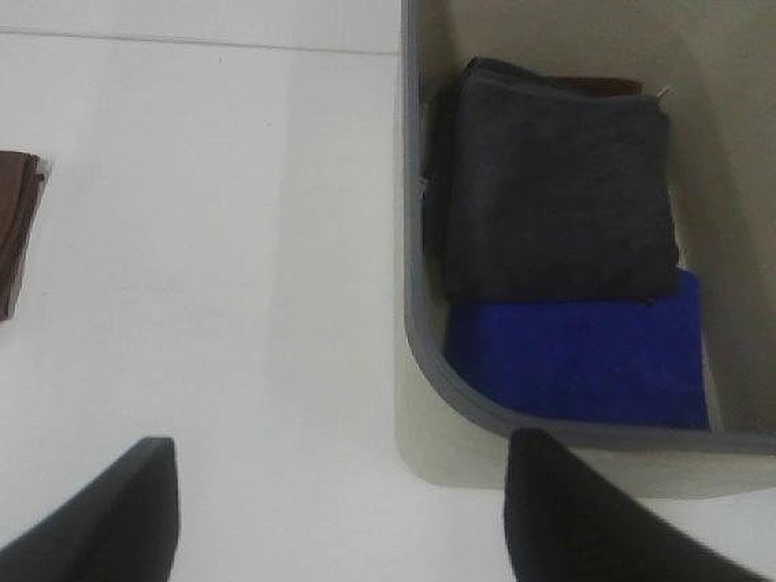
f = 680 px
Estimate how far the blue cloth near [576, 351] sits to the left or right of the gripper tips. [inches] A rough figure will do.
I'd say 6 inches right.
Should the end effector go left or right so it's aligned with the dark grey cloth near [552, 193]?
Right, I think.
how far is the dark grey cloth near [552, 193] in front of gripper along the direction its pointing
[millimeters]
Estimated 375 millimeters.
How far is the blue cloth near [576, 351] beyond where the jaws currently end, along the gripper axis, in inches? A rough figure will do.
Around 12 inches to go.
